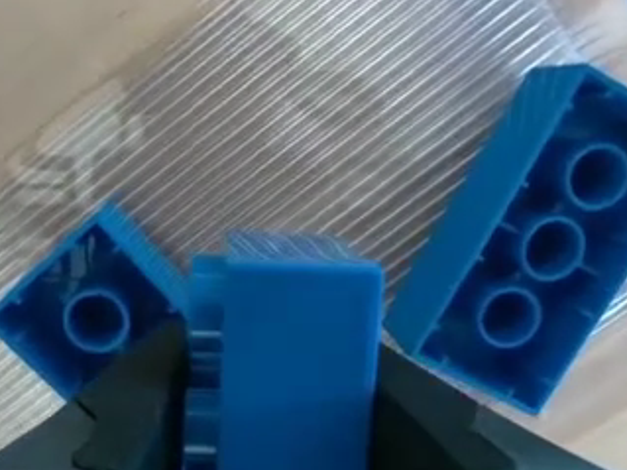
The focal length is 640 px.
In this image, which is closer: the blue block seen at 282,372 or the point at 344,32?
blue block seen at 282,372
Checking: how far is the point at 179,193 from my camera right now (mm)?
147
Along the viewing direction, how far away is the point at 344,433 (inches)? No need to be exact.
3
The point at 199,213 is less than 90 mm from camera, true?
No.
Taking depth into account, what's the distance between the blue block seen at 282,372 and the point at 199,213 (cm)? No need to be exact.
8
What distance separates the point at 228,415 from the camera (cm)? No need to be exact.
8
